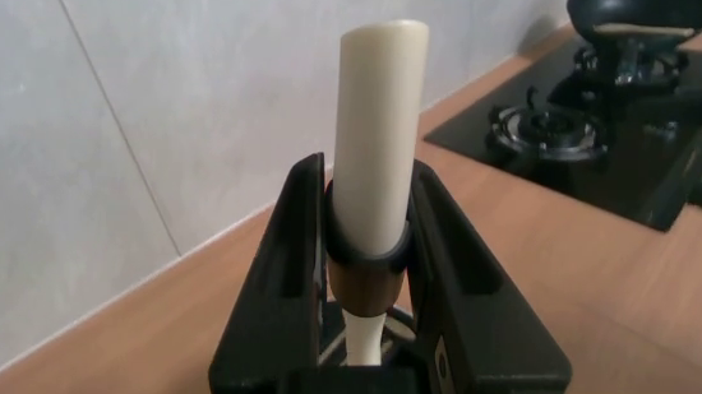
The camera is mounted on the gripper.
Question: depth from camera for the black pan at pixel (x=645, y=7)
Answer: Estimated at 98.7 centimeters.

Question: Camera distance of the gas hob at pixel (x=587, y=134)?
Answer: That's 75.1 centimeters.

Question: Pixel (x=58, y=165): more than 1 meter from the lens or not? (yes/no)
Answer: no

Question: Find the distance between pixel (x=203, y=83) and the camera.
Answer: 57.5 centimeters or so.

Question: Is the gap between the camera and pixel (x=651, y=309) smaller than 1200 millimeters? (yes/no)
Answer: yes

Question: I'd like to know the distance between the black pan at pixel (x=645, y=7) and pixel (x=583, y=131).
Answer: Approximately 48.9 centimeters.

